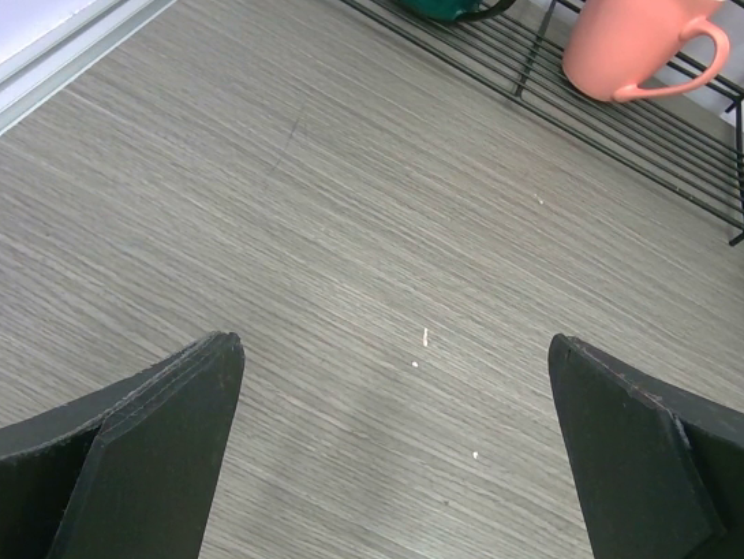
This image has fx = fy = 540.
Moving forward 66 cm along where it's aimed, does the hand stay short of the pink mug at (646, 7)?
(A) Yes
(B) No
Answer: B
To grab the pink mug at (646, 7), do I steer left or right?
(A) left
(B) right
Answer: B
